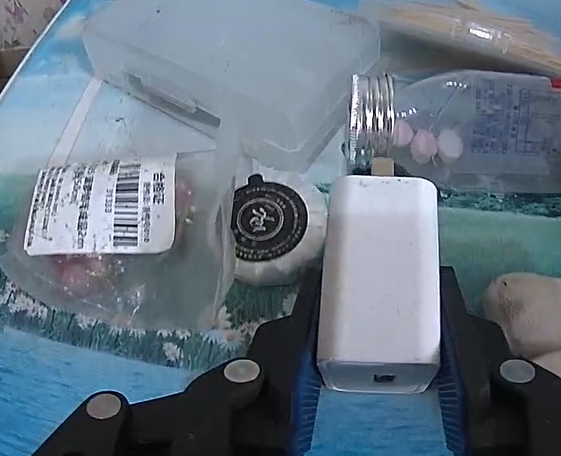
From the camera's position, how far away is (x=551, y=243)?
0.442ft

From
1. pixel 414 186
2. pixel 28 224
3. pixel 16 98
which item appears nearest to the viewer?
pixel 414 186

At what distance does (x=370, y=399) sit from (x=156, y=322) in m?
0.07

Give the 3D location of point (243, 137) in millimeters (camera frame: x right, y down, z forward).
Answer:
(-13, -31, 159)

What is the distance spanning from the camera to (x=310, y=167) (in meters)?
0.16

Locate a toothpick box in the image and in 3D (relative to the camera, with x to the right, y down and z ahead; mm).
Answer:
(486,16), at (68, -71, 134)

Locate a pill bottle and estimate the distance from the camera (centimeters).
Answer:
(471, 129), 12.5 centimeters

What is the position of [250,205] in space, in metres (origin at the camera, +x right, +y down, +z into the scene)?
(-0.009, -0.007, 0.146)

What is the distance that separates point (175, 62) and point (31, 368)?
0.378ft

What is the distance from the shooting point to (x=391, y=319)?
9.2 cm

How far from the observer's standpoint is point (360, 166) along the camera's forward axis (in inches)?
5.52

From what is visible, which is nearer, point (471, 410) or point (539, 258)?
point (471, 410)

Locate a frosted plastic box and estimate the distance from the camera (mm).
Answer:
(230, 61), 151 mm

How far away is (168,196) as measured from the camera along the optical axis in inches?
5.40

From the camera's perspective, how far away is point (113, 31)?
0.546 feet

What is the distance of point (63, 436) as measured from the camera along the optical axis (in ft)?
0.22

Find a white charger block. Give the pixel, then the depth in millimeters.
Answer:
(380,272), 97 millimeters

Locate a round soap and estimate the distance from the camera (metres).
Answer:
(271, 226), 0.141 metres

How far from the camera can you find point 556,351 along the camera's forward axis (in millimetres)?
100

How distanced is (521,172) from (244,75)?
0.317ft

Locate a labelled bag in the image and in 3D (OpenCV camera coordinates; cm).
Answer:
(110, 234), at (-5.1, 0.3, 13.1)

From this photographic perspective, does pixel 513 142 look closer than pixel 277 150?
Yes
